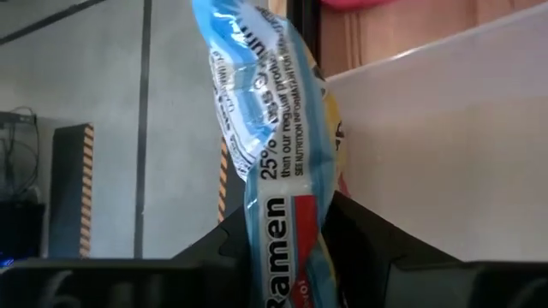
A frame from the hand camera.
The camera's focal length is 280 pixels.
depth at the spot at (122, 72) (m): 1.68
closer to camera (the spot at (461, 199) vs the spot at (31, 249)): spot at (461, 199)
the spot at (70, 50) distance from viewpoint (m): 1.98
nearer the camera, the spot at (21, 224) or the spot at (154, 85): spot at (154, 85)
